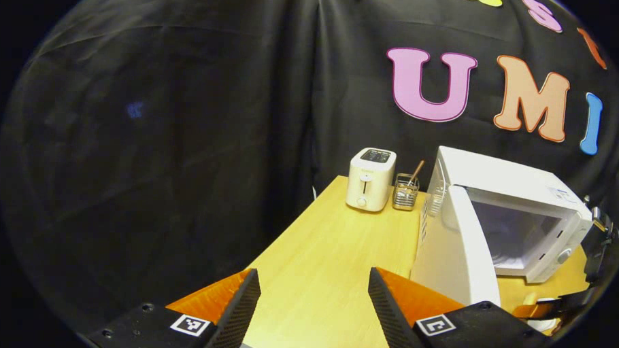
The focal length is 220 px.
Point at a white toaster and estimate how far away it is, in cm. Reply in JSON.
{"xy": [371, 178], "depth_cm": 58.9}
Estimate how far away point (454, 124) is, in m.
0.624
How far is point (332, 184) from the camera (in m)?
0.812
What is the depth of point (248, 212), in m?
0.613
